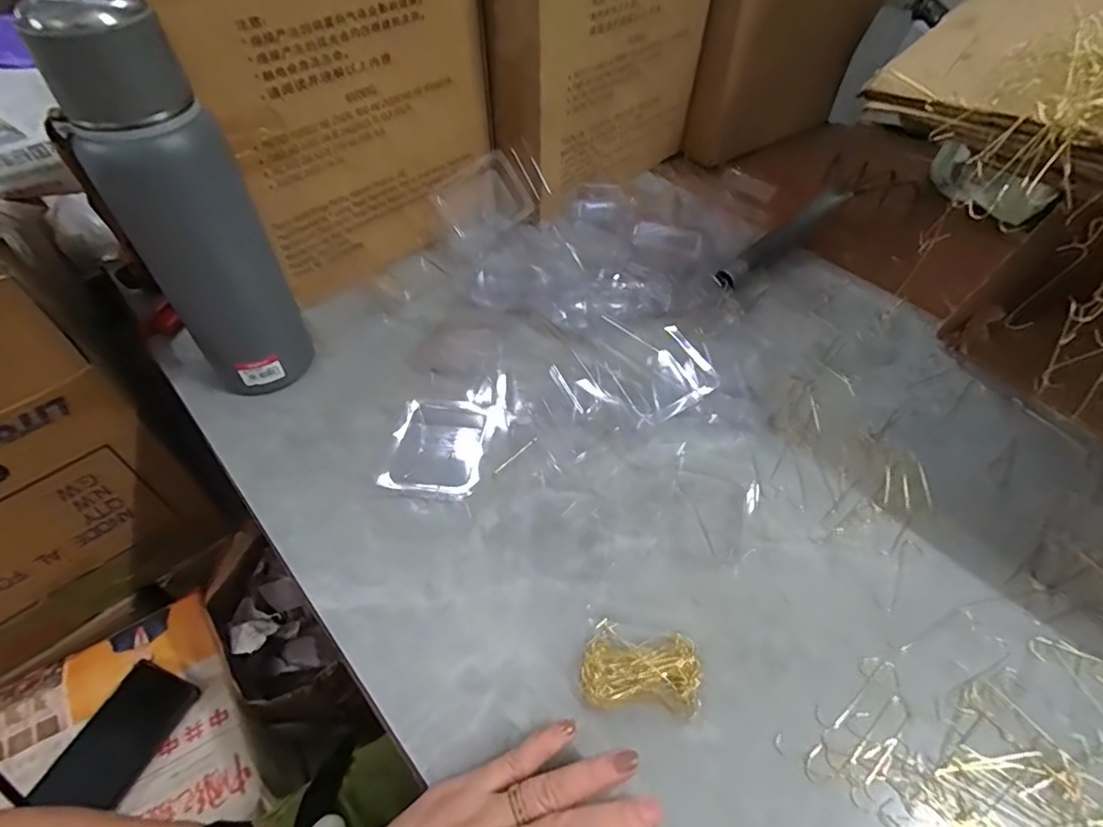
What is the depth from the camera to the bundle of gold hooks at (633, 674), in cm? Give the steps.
Edge pixels: (579, 674), (702, 674)
Real size across the line of sight ≈ 7.5 cm
Size in pixels = 702 - 579 = 123 px
Focal length ≈ 560 px
Distance from the camera = focal length × real size / size in pixels = 560 × 7.5 / 123 = 34.1 cm
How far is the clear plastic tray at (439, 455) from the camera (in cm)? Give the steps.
Edge pixels: (377, 478), (479, 478)
Real size across the line of sight ≈ 8.2 cm
Size in pixels = 479 - 377 = 102 px
Distance from the camera = focal length × real size / size in pixels = 560 × 8.2 / 102 = 45.0 cm
